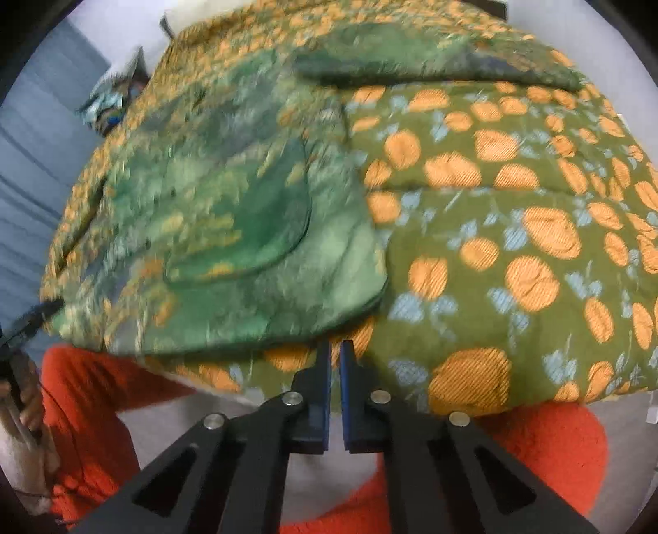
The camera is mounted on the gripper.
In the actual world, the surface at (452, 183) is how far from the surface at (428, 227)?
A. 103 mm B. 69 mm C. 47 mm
C.
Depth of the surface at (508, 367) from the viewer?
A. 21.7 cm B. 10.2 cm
B.
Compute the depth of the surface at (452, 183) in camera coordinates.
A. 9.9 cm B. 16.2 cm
B.
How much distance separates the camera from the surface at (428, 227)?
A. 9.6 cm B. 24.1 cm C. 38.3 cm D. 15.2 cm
D.
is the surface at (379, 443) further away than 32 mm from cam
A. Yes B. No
A.
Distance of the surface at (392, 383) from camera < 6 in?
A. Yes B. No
A.
